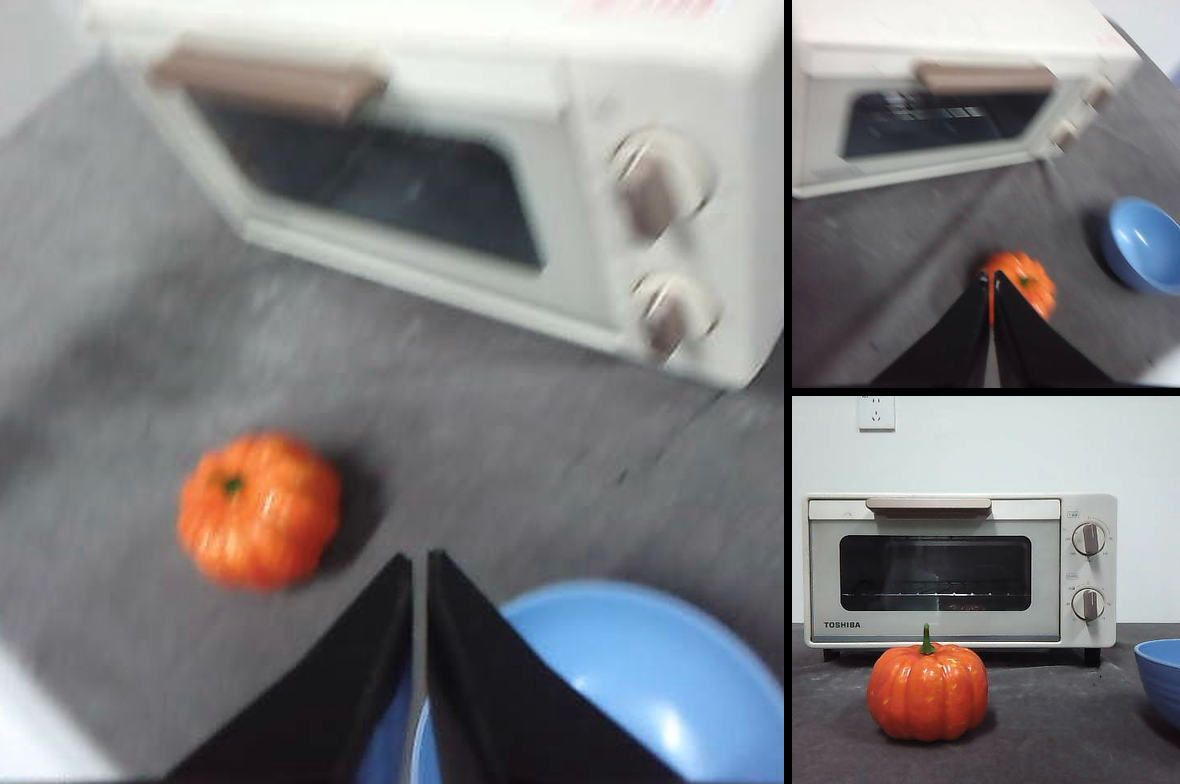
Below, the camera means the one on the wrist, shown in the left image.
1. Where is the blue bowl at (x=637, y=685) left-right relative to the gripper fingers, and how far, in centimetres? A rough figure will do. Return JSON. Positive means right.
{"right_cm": 9}
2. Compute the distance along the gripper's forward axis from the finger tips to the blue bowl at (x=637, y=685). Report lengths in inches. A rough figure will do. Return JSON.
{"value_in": 5}
